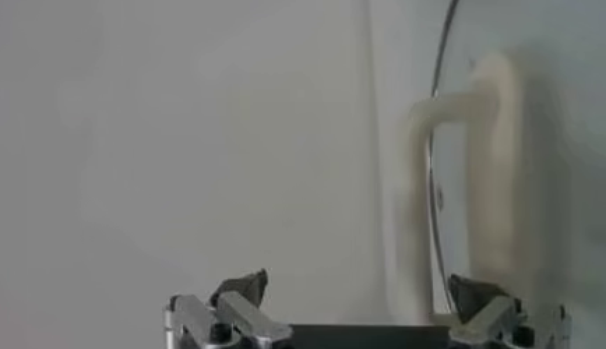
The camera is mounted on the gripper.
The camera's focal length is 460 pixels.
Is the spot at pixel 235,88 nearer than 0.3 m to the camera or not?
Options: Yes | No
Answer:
No
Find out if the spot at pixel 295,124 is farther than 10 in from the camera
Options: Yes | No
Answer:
Yes
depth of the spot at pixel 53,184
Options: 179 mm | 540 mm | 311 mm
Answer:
540 mm
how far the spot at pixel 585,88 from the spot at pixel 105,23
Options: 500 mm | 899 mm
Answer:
500 mm
